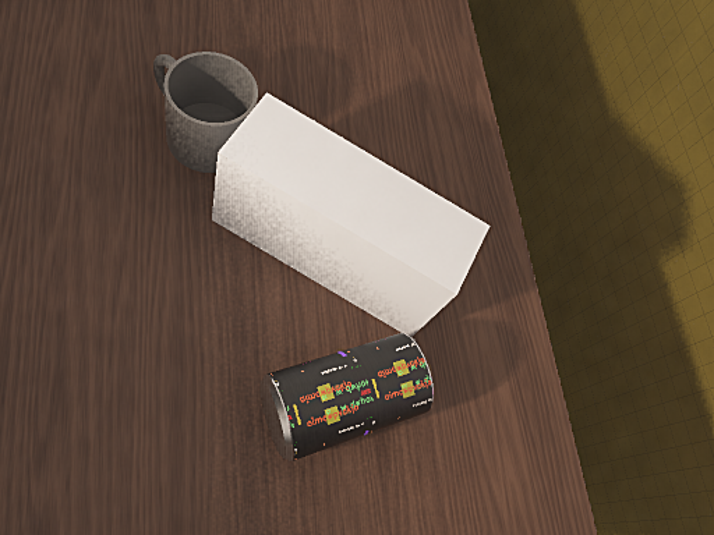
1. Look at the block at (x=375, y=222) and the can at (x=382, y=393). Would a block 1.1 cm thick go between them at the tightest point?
Yes.
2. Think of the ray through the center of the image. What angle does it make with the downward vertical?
Approx. 28°.
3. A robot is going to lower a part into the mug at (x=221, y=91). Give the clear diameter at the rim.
Approx. 7.0 cm.
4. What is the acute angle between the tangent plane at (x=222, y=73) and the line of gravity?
Approx. 0°.
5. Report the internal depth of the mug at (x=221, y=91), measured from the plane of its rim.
Approx. 6.5 cm.
